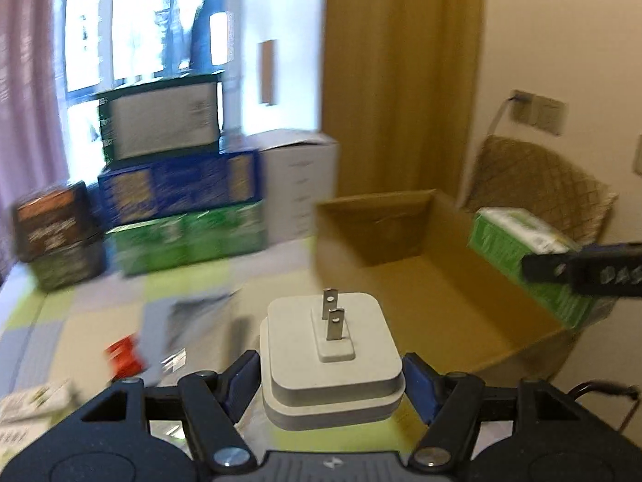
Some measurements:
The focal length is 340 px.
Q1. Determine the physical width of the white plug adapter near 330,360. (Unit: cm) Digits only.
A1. 5.5

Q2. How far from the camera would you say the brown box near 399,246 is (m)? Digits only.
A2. 0.583

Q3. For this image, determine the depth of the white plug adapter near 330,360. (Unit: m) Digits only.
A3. 0.130

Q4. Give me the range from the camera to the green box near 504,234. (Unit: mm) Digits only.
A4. 206

